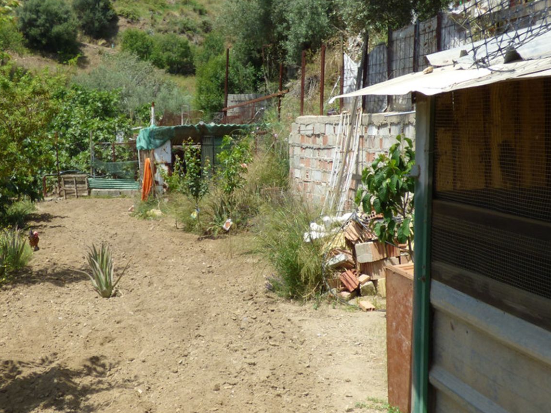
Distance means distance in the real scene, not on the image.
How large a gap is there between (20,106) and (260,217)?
4305 millimetres

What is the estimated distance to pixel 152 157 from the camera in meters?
15.7

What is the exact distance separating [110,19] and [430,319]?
45.2m

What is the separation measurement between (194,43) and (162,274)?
1503 inches

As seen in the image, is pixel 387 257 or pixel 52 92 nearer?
pixel 387 257

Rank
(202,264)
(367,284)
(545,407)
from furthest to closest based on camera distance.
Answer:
(202,264)
(367,284)
(545,407)

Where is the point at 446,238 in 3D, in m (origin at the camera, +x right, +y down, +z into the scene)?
(0.79, 0.15, 2.93)

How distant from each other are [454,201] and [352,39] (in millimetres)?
12066

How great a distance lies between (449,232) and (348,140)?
18.9ft

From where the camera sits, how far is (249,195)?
10.9 meters

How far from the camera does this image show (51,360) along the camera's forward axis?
18.1 feet

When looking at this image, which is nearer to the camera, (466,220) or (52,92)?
(466,220)

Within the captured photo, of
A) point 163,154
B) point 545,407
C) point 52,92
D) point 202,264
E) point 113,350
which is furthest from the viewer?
point 163,154

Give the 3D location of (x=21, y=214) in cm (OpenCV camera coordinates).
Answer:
(-530, 17, 1283)

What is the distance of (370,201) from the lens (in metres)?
6.19

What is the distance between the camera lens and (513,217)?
8.11ft

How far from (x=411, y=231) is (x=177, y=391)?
7.81 feet

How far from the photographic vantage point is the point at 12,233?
31.7 ft

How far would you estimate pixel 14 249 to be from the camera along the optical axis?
28.4ft

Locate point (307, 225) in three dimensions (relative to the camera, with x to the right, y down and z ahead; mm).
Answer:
(391, 230, 7736)

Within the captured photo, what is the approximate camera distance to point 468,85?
84.1 inches

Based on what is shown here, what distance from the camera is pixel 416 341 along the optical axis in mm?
3118
